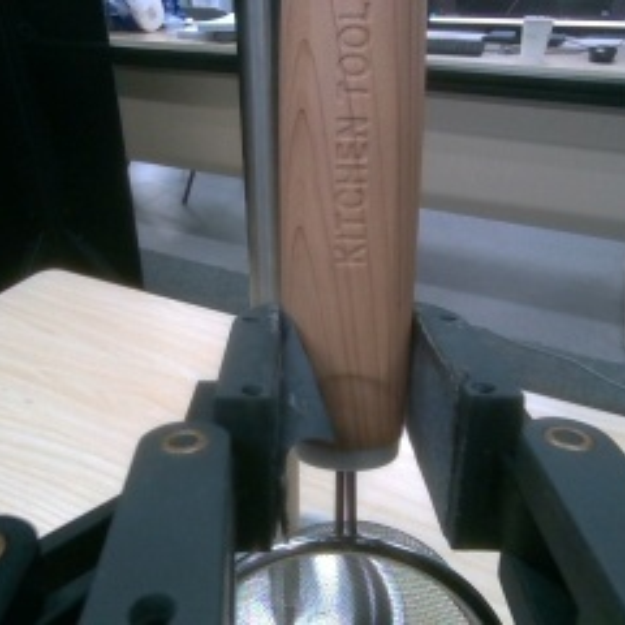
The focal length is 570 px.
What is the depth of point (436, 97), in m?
1.386
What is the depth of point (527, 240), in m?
2.100
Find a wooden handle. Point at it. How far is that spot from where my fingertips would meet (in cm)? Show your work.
Where the fingertips would meet: at (337, 355), depth ~ 11.2 cm
Wooden handle: at (350, 40), depth ~ 8.7 cm
Ahead = object depth - fingertip depth = 8.7 - 11.2 = -2.5 cm
Right of the fingertips ~ 0.0 cm
Down from the fingertips ~ -5.1 cm
Total distance = sqrt(ahead**2 + right**2 + down**2) = sqrt((-2.5)**2 + 0.0**2 + (-5.1)**2) = 5.7 cm
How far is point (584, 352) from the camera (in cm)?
154.8
